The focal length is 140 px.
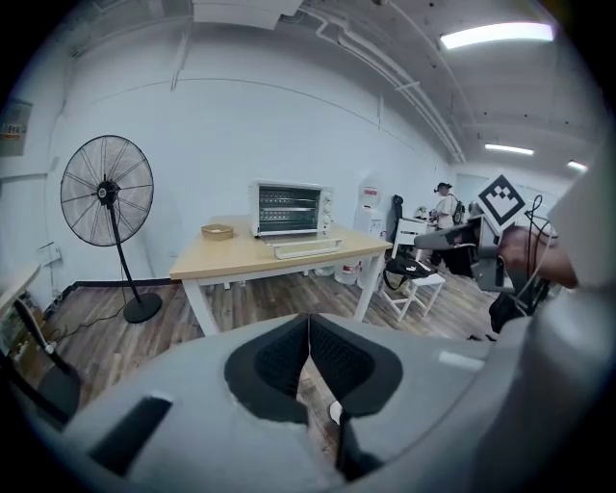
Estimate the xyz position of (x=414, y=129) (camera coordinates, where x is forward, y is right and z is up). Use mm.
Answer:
(2162, 2225, 2403)

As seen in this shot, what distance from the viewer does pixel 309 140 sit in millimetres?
1428

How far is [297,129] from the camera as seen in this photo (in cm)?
133.5

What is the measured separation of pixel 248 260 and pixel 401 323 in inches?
55.66

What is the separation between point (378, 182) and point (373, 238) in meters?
1.323

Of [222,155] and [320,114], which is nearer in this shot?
[222,155]

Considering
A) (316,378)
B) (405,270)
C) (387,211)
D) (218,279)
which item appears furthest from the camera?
(387,211)

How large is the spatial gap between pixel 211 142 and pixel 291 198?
112.0cm

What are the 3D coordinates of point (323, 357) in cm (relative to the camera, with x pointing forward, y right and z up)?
(8.6, 1.1, -8.0)

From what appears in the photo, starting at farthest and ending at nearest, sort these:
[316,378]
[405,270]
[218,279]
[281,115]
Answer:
[281,115] → [405,270] → [316,378] → [218,279]

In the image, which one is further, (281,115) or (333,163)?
(333,163)

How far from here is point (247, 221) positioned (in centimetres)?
101.4

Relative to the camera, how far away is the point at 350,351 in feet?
0.214

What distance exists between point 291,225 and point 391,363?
0.715m

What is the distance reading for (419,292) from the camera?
1.557m

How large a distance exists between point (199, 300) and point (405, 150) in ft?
11.368

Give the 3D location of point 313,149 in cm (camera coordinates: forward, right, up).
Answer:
(148.3, 5.8, 107.3)

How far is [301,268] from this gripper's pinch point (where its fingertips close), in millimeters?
447

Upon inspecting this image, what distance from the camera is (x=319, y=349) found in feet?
0.301

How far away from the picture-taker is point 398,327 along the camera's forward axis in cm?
106.1

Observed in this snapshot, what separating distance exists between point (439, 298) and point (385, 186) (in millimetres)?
1853

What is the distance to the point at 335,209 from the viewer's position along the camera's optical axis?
1859mm

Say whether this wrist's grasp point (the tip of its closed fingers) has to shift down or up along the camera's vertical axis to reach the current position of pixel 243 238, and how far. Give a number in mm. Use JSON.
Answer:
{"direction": "up", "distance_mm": 81}

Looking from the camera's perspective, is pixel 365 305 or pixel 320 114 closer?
pixel 365 305

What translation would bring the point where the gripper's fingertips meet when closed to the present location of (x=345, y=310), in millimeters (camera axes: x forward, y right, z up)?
(1170, 340, -577)

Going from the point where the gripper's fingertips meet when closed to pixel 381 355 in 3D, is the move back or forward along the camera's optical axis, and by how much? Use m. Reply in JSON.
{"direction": "back", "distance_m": 0.057}

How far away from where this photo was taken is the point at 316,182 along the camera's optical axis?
63.69 inches
